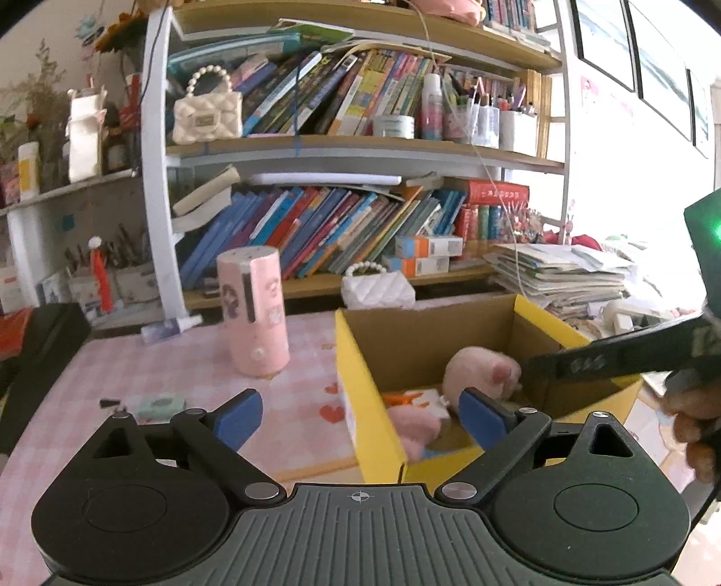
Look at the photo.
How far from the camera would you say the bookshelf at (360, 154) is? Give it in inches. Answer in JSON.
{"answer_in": 26.2}
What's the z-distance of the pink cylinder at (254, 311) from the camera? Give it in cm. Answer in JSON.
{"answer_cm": 39.4}
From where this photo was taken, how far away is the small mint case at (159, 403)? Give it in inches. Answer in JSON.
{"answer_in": 13.3}
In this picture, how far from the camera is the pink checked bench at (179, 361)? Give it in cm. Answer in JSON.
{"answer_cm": 45.9}
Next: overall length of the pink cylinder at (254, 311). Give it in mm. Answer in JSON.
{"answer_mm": 171}
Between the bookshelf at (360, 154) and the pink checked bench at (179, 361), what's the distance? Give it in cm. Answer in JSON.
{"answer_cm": 53.8}
